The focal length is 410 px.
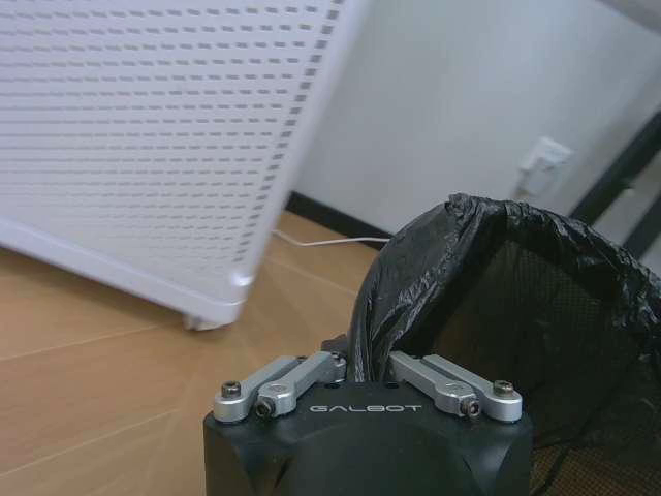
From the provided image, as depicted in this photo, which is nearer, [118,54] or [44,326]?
[118,54]

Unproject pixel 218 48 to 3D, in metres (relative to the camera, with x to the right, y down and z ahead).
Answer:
(-0.112, -0.202, 0.397)

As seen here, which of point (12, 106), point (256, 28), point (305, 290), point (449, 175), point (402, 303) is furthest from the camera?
point (449, 175)

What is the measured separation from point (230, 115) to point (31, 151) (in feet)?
0.804

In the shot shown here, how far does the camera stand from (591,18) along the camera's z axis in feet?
2.612

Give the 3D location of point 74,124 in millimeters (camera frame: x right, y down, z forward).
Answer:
(-285, -143, 445)

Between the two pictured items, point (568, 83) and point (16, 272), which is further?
point (568, 83)

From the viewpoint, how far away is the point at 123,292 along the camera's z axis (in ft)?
2.059

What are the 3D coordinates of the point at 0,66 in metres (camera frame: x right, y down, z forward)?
(-0.345, -0.195, 0.419)

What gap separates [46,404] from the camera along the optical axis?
18.08 inches

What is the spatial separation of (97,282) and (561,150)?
3.215 feet

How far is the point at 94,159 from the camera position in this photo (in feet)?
1.528

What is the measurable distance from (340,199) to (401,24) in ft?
1.361

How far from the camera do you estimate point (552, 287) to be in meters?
0.250

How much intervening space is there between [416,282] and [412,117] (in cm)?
79.0

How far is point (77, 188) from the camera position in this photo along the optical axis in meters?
0.486

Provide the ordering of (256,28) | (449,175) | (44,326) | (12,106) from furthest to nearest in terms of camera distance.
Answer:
(449,175) → (44,326) → (12,106) → (256,28)

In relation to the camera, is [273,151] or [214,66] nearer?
[214,66]

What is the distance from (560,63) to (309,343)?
77.0 cm

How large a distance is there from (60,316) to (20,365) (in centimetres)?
8.5

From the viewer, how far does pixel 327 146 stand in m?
0.974

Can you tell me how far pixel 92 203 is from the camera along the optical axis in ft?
1.626

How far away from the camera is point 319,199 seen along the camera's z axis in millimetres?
1048
